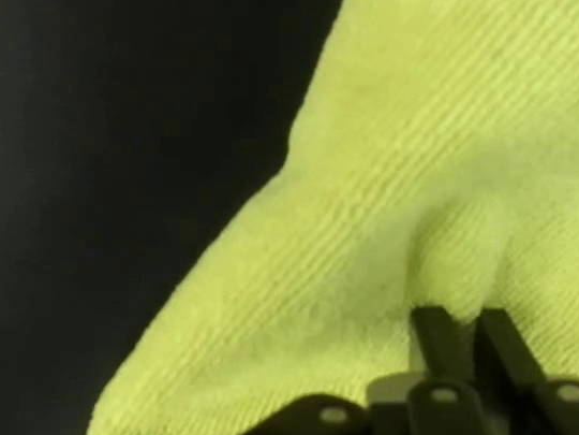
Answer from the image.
Work out whether the point at (396, 208) or the point at (207, 77) is the more distant one. Reply in plain English. -> The point at (207, 77).
What margin of depth does the point at (530, 347) have over the point at (360, 423)? Roughly is fine. Reply in plain English. -> The point at (530, 347) is 0.04 m farther back.
Report the depth value at the point at (292, 101). Roughly is fine. Reply in plain English. -> The depth is 0.17 m.
